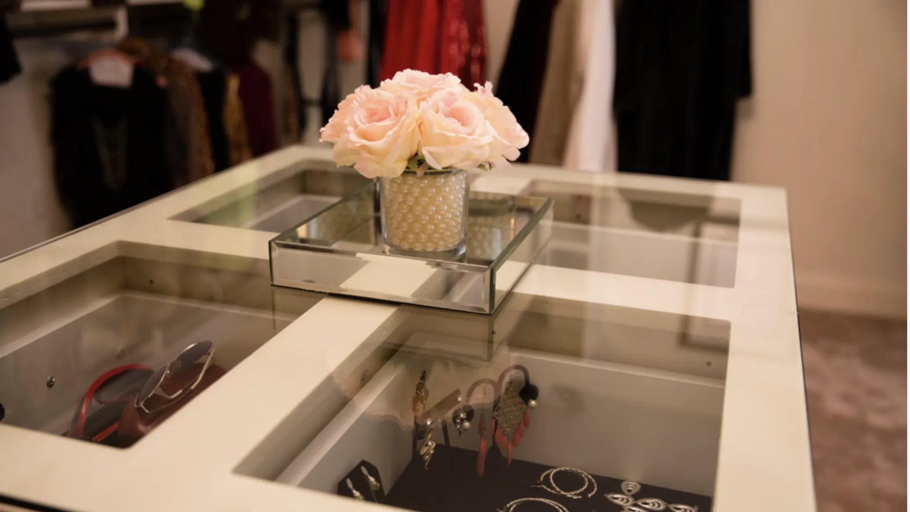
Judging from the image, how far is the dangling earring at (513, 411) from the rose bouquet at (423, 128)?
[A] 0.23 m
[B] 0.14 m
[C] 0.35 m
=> C
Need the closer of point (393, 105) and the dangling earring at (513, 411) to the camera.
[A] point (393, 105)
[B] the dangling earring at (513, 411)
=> B
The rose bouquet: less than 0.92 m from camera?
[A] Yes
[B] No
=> B
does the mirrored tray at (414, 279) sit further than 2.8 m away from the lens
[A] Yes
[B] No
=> B
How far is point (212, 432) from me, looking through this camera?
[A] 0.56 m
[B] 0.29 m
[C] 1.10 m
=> C
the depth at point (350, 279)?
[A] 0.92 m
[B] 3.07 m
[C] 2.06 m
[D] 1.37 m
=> D
